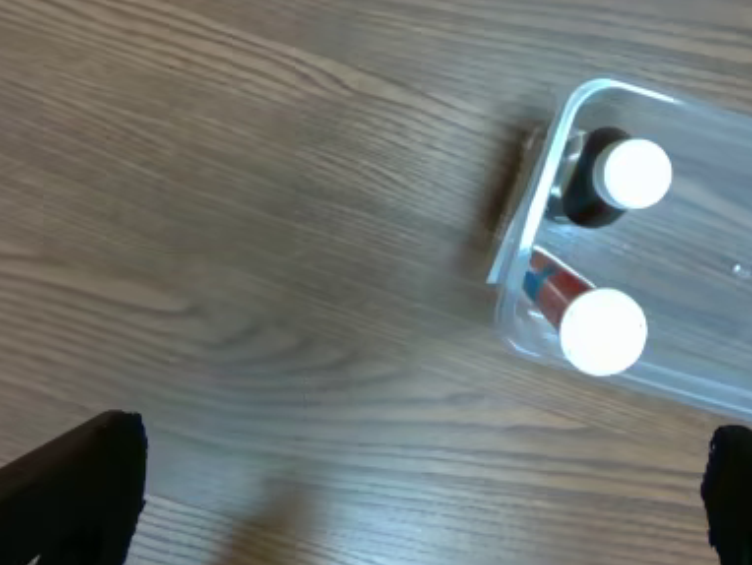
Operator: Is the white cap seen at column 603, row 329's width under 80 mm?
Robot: Yes
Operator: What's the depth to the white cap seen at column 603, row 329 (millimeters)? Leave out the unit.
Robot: 247
